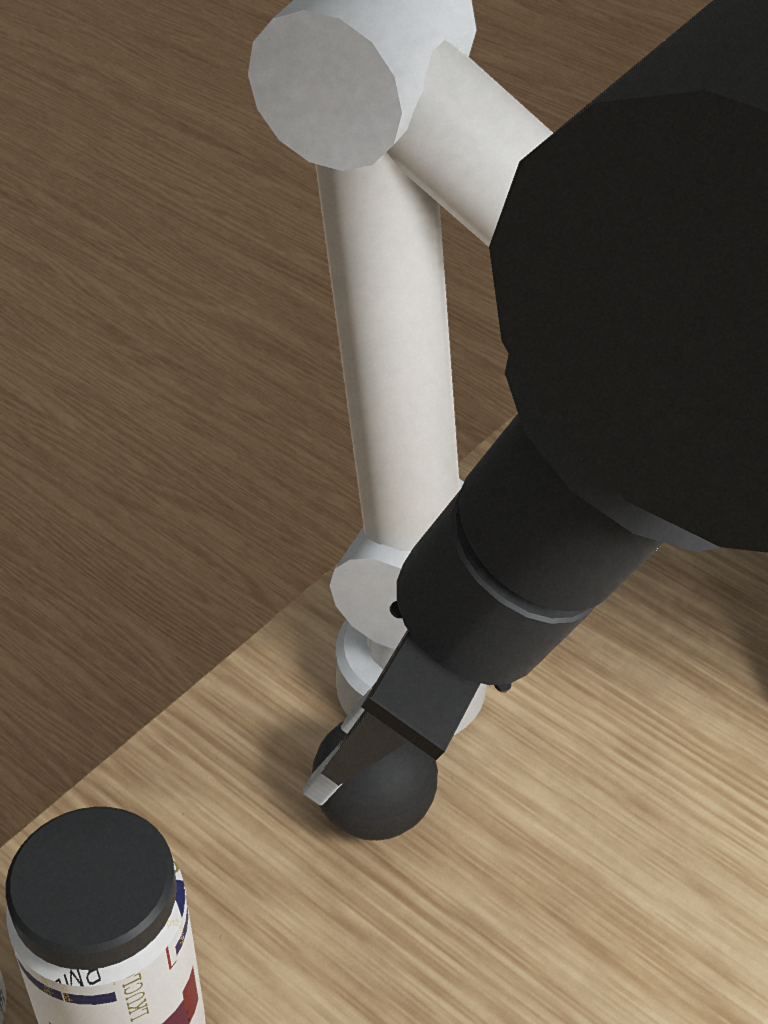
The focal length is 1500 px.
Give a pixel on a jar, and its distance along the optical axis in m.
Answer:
[102,923], 0.515 m

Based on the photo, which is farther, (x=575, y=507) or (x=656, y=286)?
(x=575, y=507)

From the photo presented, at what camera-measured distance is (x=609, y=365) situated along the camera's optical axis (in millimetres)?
294

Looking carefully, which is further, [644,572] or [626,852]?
[644,572]

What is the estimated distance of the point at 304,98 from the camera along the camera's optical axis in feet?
1.629

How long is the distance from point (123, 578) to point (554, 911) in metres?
1.089

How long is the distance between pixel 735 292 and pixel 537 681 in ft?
1.637

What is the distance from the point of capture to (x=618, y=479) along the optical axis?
0.312 meters

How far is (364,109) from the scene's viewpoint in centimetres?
48.9

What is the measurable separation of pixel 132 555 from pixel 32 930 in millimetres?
1208

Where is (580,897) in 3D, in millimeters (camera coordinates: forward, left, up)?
(665, -87, -171)

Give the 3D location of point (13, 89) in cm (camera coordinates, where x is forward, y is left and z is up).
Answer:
(241.2, 59.6, 68.0)

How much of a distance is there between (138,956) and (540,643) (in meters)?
0.222

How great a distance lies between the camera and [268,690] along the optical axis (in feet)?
2.437

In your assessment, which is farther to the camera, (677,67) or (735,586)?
(735,586)

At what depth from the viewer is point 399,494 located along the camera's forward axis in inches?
24.47

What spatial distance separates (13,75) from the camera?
2443 millimetres

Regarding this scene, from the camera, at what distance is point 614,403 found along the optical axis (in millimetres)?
300
